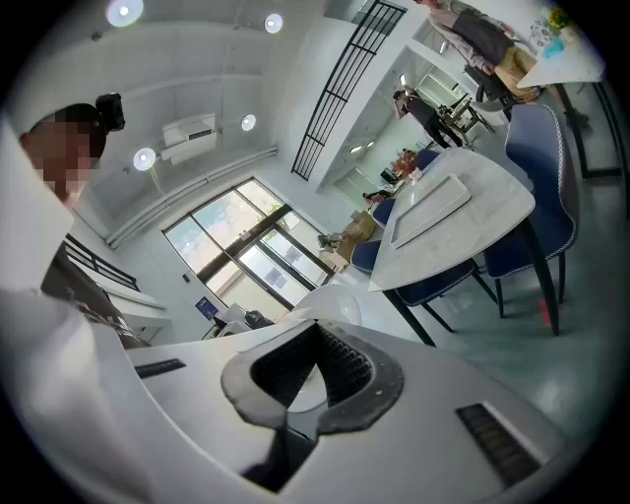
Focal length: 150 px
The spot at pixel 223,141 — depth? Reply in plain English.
The camera is separated from the spot at pixel 223,141 by 11.4 feet.
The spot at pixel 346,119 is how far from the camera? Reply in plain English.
The spot at pixel 346,119 sits 10.5 feet from the camera.
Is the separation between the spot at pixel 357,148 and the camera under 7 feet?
no
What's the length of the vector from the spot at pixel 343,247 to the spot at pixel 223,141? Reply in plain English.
Going straight from the spot at pixel 343,247 to the spot at pixel 223,141 covers 15.3 feet.
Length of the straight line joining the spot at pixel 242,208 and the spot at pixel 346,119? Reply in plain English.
Between the spot at pixel 242,208 and the spot at pixel 346,119, the distance is 12.5 feet.
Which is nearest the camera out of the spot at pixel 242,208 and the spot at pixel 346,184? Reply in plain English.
Comparing the spot at pixel 242,208 and the spot at pixel 346,184, the smaller distance from the camera belongs to the spot at pixel 242,208.
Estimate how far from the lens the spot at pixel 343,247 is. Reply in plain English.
The distance between the lens and the spot at pixel 343,247 is 12.3 feet.
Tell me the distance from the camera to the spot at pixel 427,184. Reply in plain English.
The spot at pixel 427,184 is at a depth of 2.4 feet.
